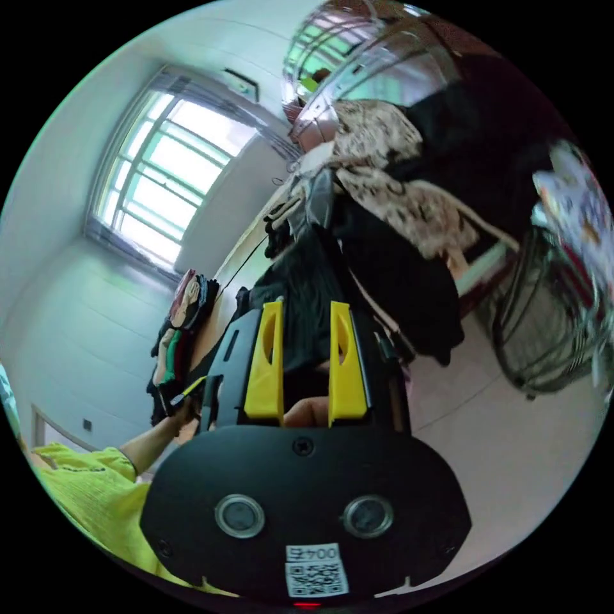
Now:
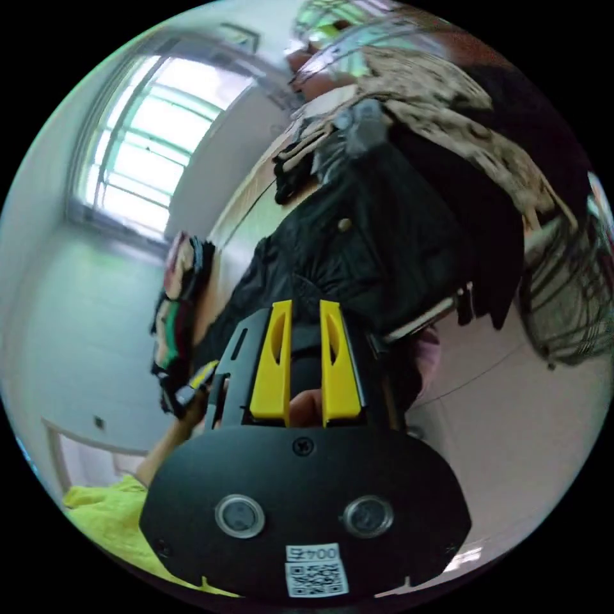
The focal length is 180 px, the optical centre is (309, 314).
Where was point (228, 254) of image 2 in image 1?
[229, 293]
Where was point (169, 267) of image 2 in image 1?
[176, 299]
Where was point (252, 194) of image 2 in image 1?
[254, 241]
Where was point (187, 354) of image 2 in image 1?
[183, 378]
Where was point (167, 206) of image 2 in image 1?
[179, 241]
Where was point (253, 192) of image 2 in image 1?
[254, 239]
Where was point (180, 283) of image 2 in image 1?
[184, 314]
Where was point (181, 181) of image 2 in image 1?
[193, 220]
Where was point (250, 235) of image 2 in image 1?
[245, 281]
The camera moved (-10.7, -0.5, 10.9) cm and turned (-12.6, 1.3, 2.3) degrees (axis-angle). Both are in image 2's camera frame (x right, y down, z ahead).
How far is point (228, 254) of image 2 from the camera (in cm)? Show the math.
Same point in image 1: (229, 293)
Lens distortion: too large to triangulate
Estimated depth: about 89.0 cm
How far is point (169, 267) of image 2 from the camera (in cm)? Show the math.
Same point in image 1: (176, 299)
Lens distortion: too large to triangulate
Estimated depth: about 91.0 cm
